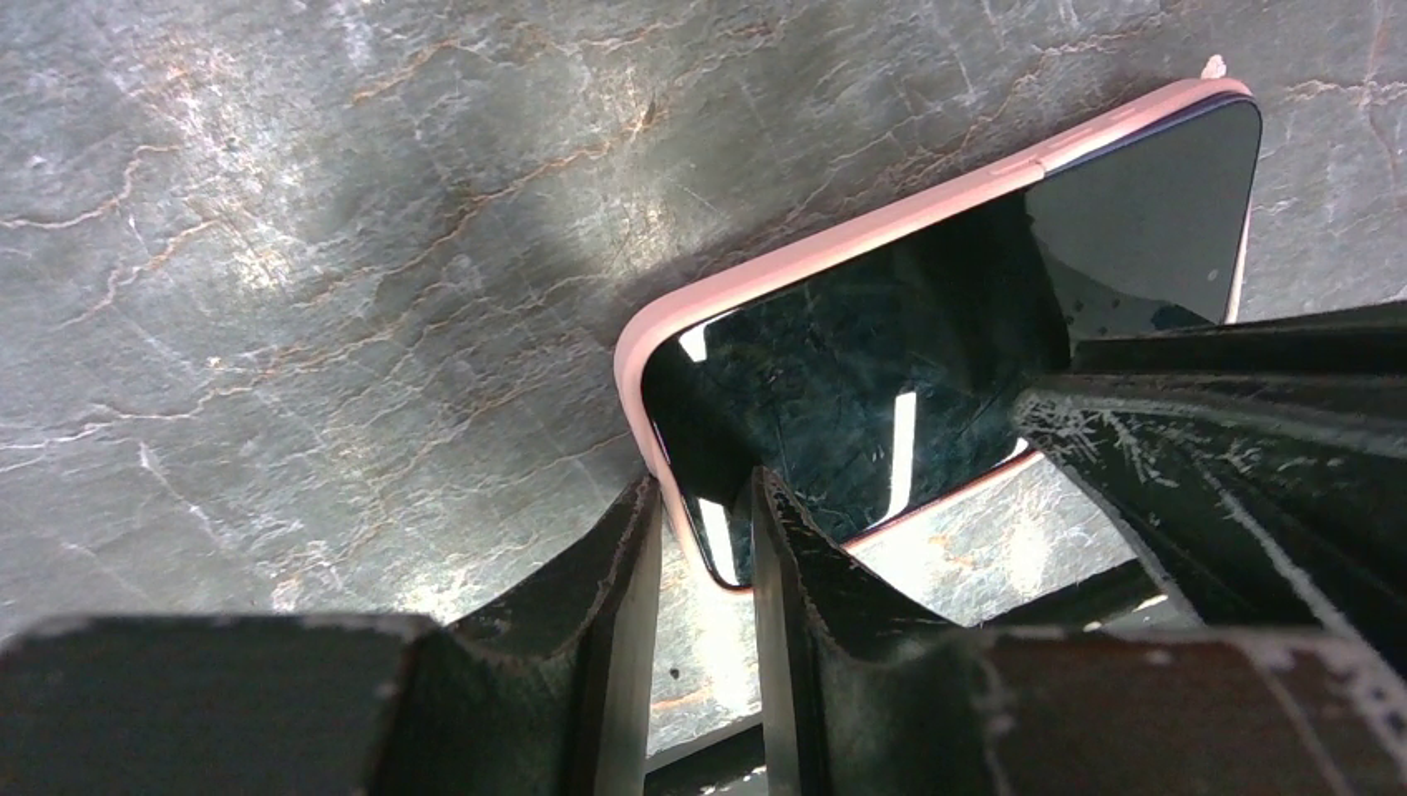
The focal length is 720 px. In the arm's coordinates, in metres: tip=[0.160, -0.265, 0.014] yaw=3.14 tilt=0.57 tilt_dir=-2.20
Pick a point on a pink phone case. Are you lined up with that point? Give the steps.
Pink phone case: at (783, 266)
Going straight down, the gripper lands at: (706, 489)
Offset right in the picture ~ 0.015 m
Offset up in the picture ~ 0.046 m
Picture right, in the arm's axes = (cos(yaw), sin(yaw)) = (cos(3.14), sin(3.14)) = (-1.000, 0.002)
Picture up, in the arm's axes = (-sin(yaw), cos(yaw)) = (-0.002, -1.000)
Move = offset right * picture right + offset up * picture up = 0.015 * (-1.000, 0.002) + 0.046 * (-0.002, -1.000) = (-0.015, -0.046) m
New position = tip + move = (0.160, -0.265) + (-0.015, -0.046) = (0.145, -0.311) m
Distance to move = sqrt((-0.015)**2 + (-0.046)**2) = 0.048 m
Lined up (within 0.02 m)? 0.048 >= 0.02, so no
